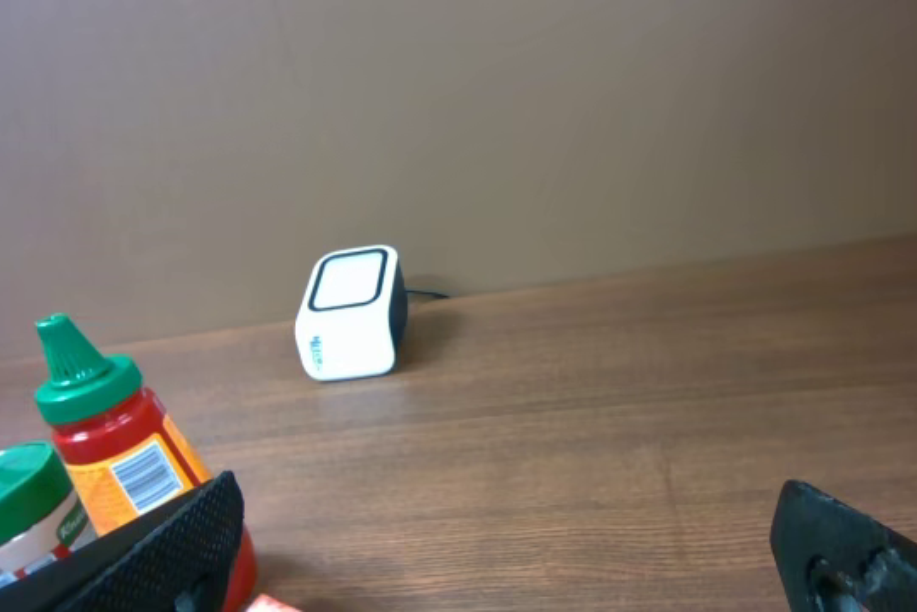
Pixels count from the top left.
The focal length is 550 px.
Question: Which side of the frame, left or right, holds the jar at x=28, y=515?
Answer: left

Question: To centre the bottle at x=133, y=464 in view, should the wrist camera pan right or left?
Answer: left

